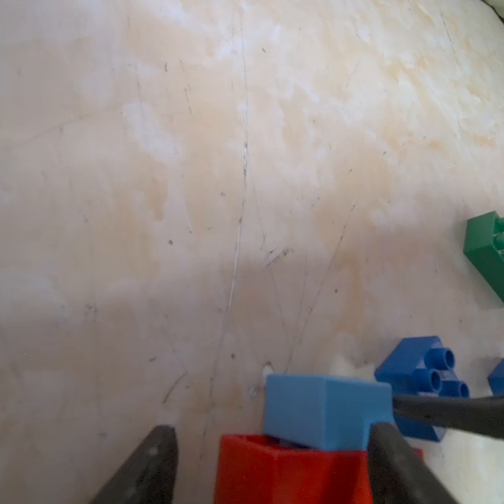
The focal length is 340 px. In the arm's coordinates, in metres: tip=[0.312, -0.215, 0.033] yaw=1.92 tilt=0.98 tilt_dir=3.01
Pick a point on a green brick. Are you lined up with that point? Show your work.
Green brick: at (494, 250)
Going straight down, the gripper lands at: (271, 442)
Gap right in the picture ≈ 0.182 m
Gap up in the picture ≈ 0.092 m
Picture right, in the arm's axes = (cos(yaw), sin(yaw)) = (cos(1.92), sin(1.92)) = (-0.342, 0.940)
Picture up, in the arm's axes = (-sin(yaw), cos(yaw)) = (-0.940, -0.342)
Move = gap right × picture right + gap up × picture up = 0.182 × (-0.342, 0.940) + 0.092 × (-0.940, -0.342) = (-0.149, 0.140) m
New position = tip + move = (0.312, -0.215) + (-0.149, 0.140) = (0.163, -0.075) m
Distance to move = √((-0.149)² + 0.140²) = 0.204 m
Lined up (within 0.02 m)? 0.204 ≥ 0.02, so no
